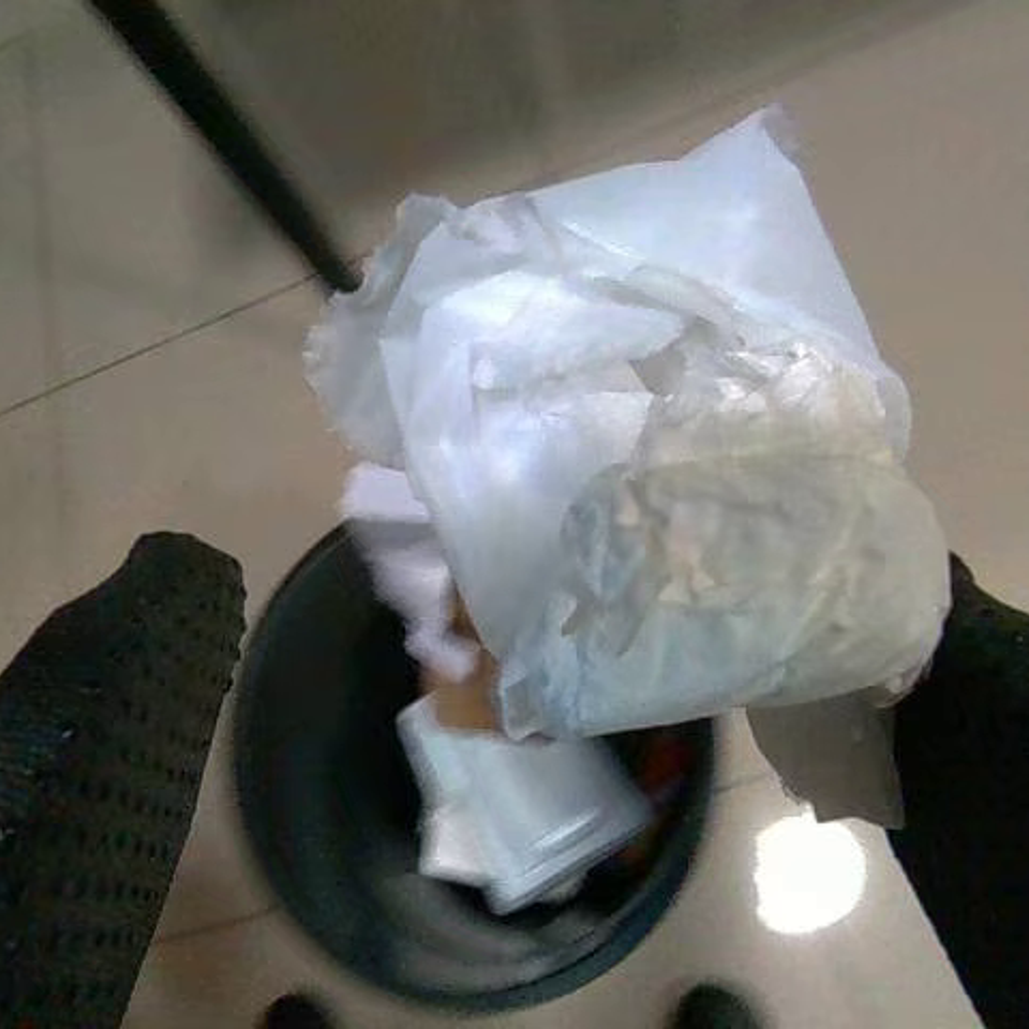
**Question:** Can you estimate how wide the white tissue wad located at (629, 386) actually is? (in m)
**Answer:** 0.046 m

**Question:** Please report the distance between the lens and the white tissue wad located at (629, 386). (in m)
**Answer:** 0.077 m

